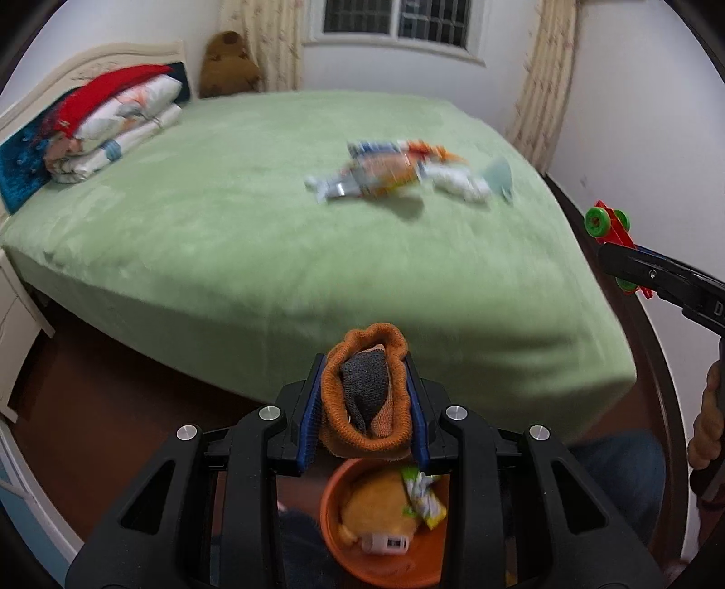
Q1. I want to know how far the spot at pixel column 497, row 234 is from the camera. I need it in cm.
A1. About 32.5 cm

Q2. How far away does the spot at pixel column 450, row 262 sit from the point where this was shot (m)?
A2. About 0.281 m

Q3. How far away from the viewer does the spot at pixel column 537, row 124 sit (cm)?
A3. About 166.3 cm

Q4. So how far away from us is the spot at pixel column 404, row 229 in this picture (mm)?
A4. About 316 mm

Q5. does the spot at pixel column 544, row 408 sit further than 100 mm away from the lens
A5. Yes

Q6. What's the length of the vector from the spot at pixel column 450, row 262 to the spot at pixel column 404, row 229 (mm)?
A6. About 70 mm

